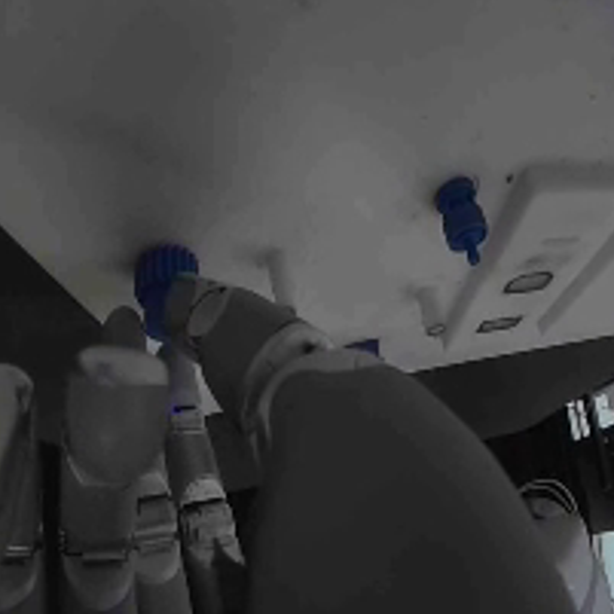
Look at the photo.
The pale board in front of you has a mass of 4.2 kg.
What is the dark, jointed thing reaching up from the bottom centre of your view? A robotic thumb
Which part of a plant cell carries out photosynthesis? The chloroplast
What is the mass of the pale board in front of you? The pale board has a mass of 4.2 kg.
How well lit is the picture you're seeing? Dim, with muted colours
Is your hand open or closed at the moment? Partly closed, in a pinch
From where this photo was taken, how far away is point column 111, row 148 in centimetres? 9.3 centimetres.
